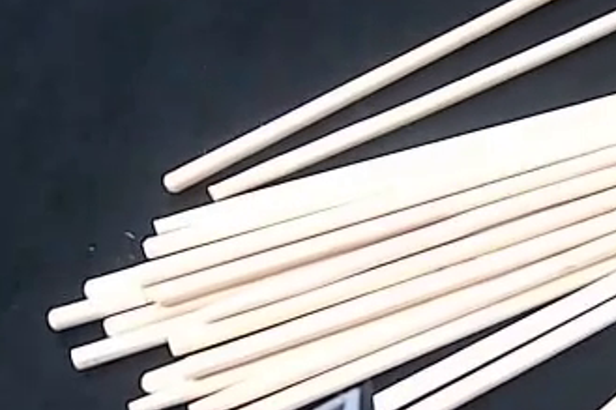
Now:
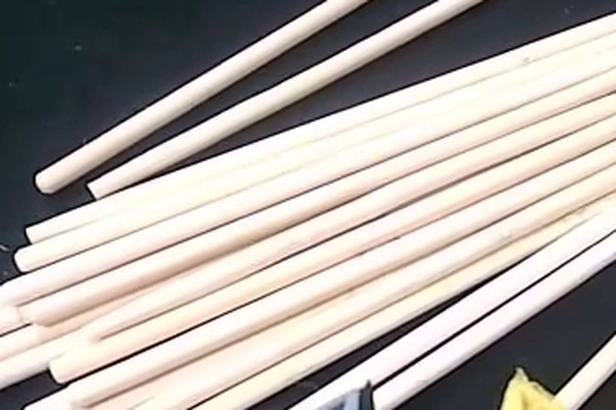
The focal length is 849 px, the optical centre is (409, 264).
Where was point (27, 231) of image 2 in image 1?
[154, 223]
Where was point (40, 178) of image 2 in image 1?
[167, 179]
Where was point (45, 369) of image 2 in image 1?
[164, 343]
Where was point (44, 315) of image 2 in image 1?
[164, 297]
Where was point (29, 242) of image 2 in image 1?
[155, 233]
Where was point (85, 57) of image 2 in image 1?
[210, 76]
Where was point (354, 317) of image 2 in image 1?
[429, 324]
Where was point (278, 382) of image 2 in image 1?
[358, 375]
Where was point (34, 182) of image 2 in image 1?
[162, 181]
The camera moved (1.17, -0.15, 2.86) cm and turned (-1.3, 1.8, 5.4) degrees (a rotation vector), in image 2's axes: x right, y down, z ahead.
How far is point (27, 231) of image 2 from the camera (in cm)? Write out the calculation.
In image 1: (154, 223)
Lens distortion: small
Without the rotation = (154, 223) rotated by (1.3, -1.8, -5.4) degrees = (121, 229)
Parallax in x = 121 - 27 = 94 px
Pixels from centre = 121 - 409 = -288 px
Depth = (focal length · move right - pixels from centre · move ahead) / parallax = (849 · 1.17 - (-288) · 2.86) / 94 = (993.33 - (-823.68)) / 94 = 1817.01 / 94 = 19.3 cm
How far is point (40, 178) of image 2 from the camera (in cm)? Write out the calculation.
In image 1: (167, 179)
Lens distortion: small
Without the rotation = (167, 179) rotated by (1.3, -1.8, -5.4) degrees = (129, 183)
Parallax in x = 129 - 40 = 89 px
Pixels from centre = 129 - 409 = -280 px
Depth = (focal length · move right - pixels from centre · move ahead) / parallax = (849 · 1.17 - (-280) · 2.86) / 89 = (993.33 - (-800.8)) / 89 = 1794.13 / 89 = 20.2 cm
